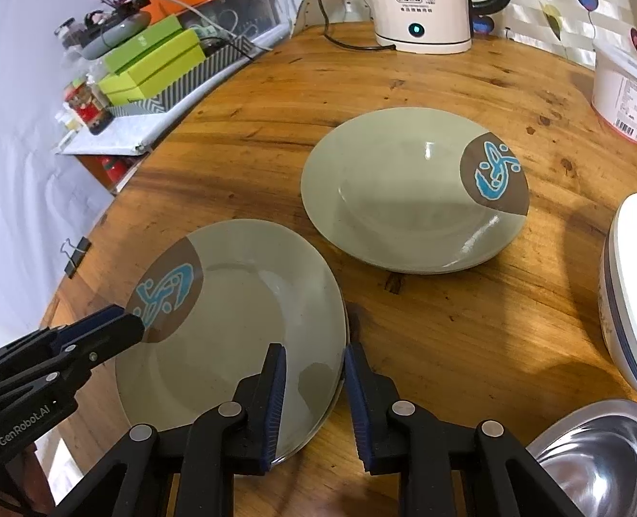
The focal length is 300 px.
Operator: What distance separates the point at (322, 193) from the camera? Reply in plain English.
Robot: Depth: 18.8cm.
Operator: I'd like to know the distance between the point at (456, 379) and the point at (408, 332). Reply in plain English.
Robot: Roughly 3.6cm.
Operator: Would you say the point at (498, 111) lies more than 10cm from where the camera is? (yes/no)
Robot: Yes.
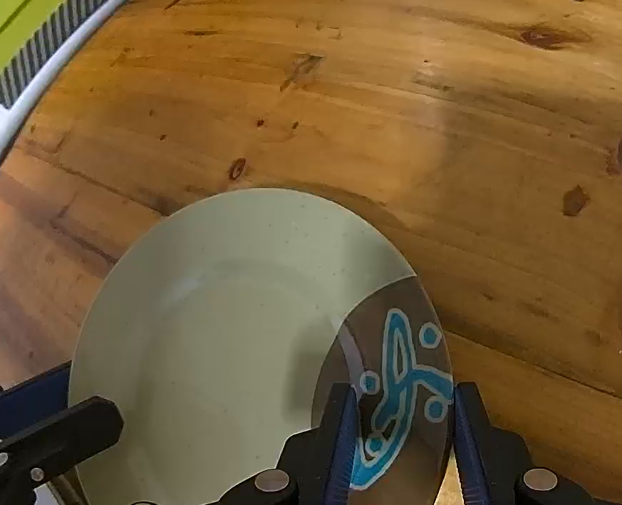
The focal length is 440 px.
Operator: What distance separates the point at (360, 209) from the camera? Reply in plain English.
Robot: Depth: 16.6cm.
Operator: I'd like to know the distance between the point at (409, 468) and the point at (530, 263). Reply in plain English.
Robot: Roughly 7.9cm.
Operator: Would you say the point at (241, 478) lies more than 9.8cm from where the camera is? (yes/no)
Robot: Yes.
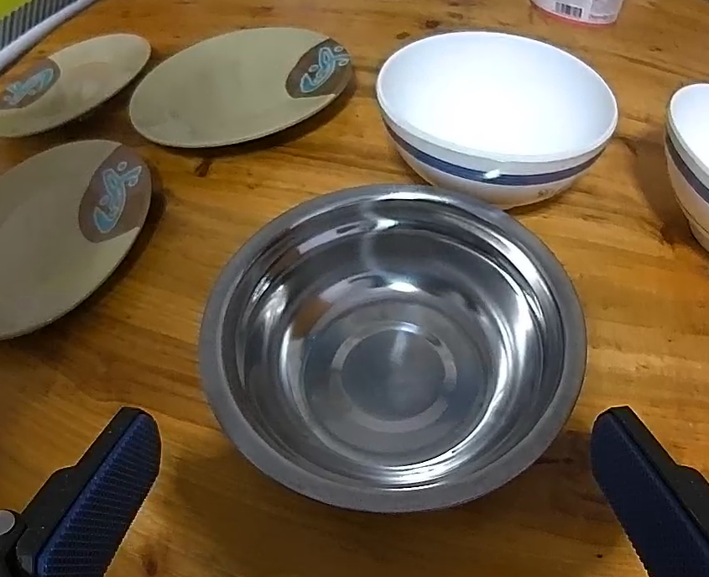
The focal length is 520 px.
Operator: What distance separates the point at (200, 9) from the camera? Reply in plain English.
Robot: Depth: 44.7cm.
Operator: I'd like to know the distance between the point at (23, 384) and the point at (157, 282). Reply in plain English.
Robot: Roughly 8.6cm.
Operator: Would you say the point at (625, 320) lies more than 30cm from where the camera is? (yes/no)
Robot: No.
